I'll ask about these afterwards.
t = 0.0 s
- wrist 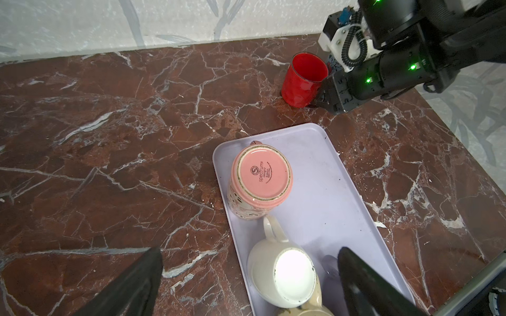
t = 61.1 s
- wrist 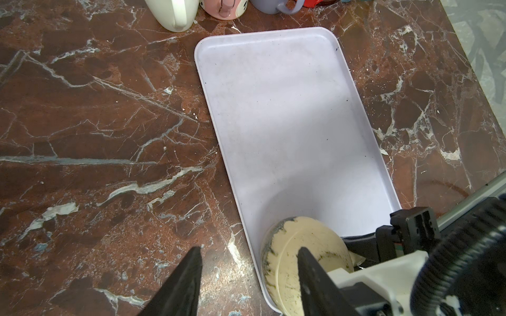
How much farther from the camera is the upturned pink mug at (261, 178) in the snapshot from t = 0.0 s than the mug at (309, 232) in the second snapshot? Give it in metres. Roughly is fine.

0.04 m

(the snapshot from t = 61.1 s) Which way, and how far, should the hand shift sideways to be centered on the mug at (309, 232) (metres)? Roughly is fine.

right: 0.06 m

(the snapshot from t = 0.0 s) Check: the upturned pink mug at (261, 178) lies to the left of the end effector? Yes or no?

no

